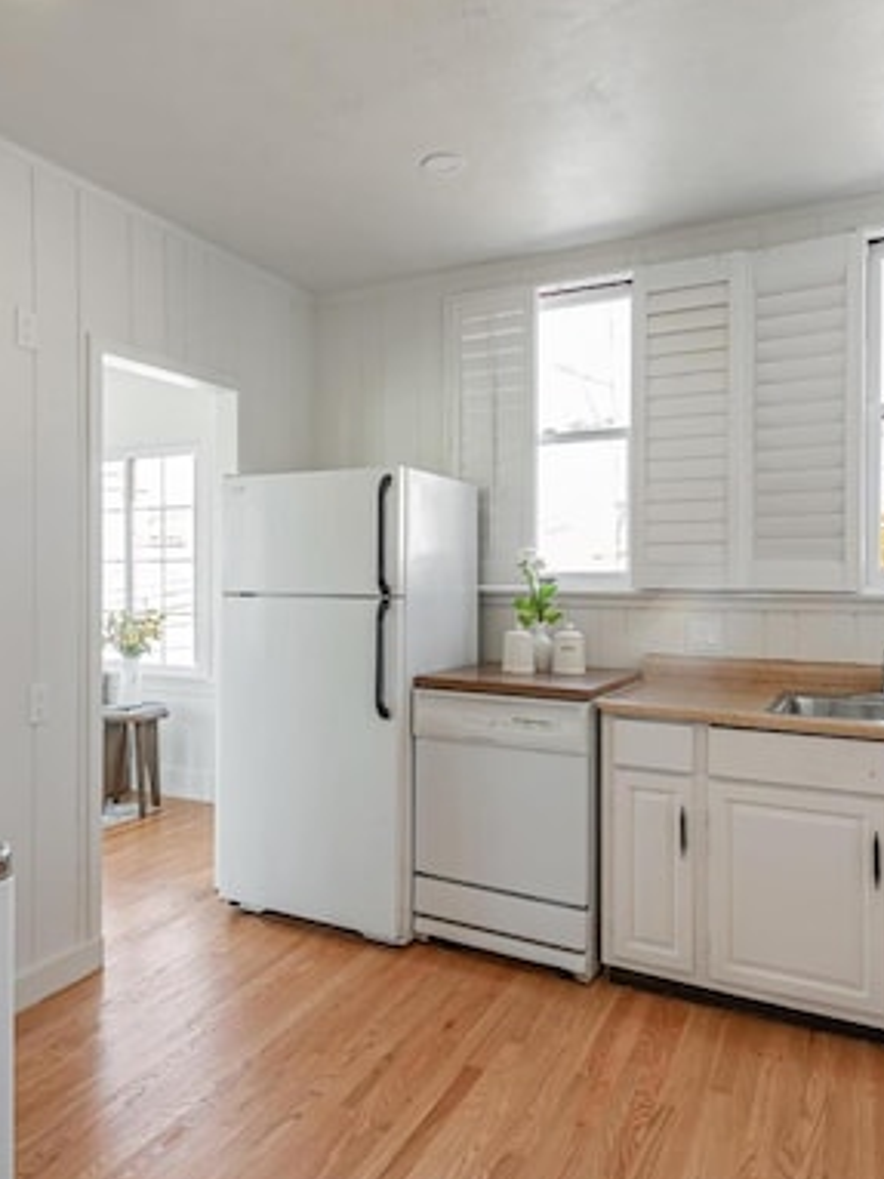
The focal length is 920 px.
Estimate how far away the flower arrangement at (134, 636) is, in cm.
531.6
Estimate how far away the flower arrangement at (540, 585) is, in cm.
349.6
